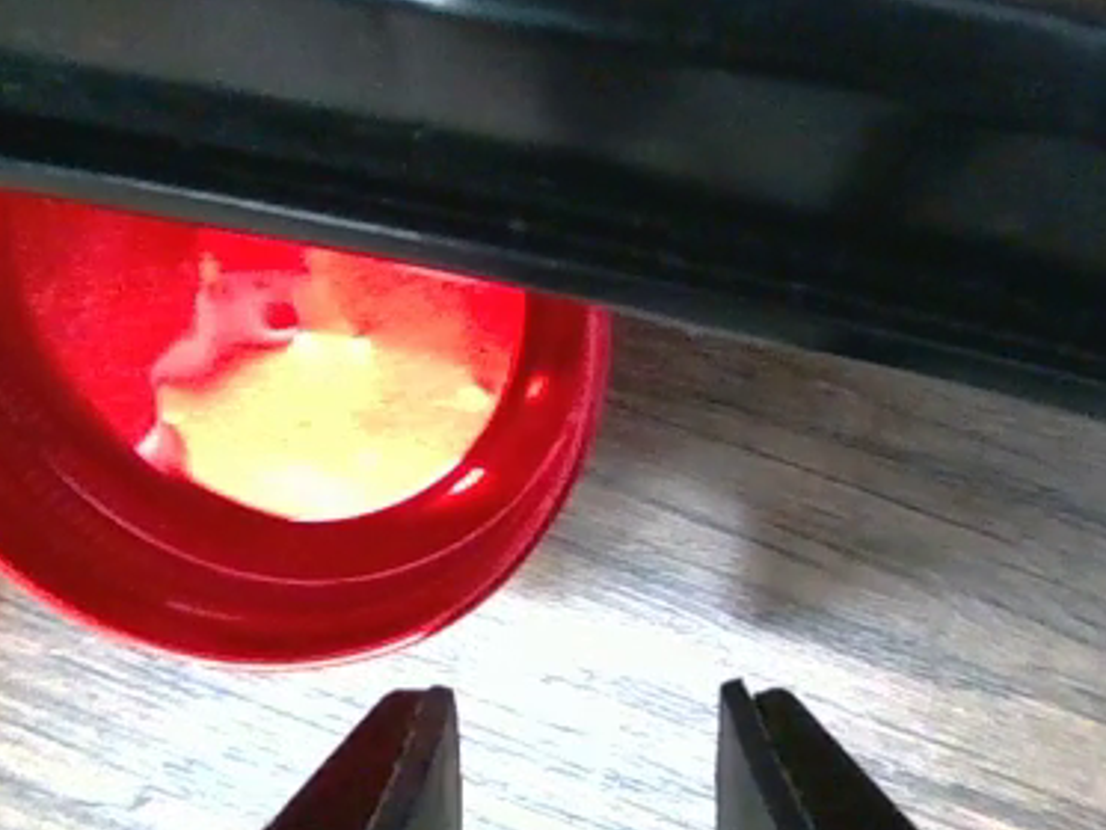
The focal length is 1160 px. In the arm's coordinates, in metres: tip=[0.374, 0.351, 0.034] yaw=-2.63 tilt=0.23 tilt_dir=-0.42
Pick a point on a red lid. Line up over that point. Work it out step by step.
Red lid: at (10, 318)
Where the gripper would land: (608, 658)
Offset right in the picture ≈ -0.055 m
Offset up in the picture ≈ 0.032 m
Picture right, in the arm's axes = (cos(yaw), sin(yaw)) = (cos(-2.63), sin(-2.63)) = (-0.872, -0.490)
Picture up, in the arm's axes = (-sin(yaw), cos(yaw)) = (0.490, -0.872)
Move = offset right * picture right + offset up * picture up = -0.055 * (-0.872, -0.490) + 0.032 * (0.490, -0.872) = (0.064, -0.001) m
New position = tip + move = (0.374, 0.351) + (0.064, -0.001) = (0.438, 0.350) m
Distance to move = sqrt(0.064^2 + (-0.001)^2) = 0.064 m
Lined up to begin with (within 0.02 m)? 0.064 >= 0.02, so no
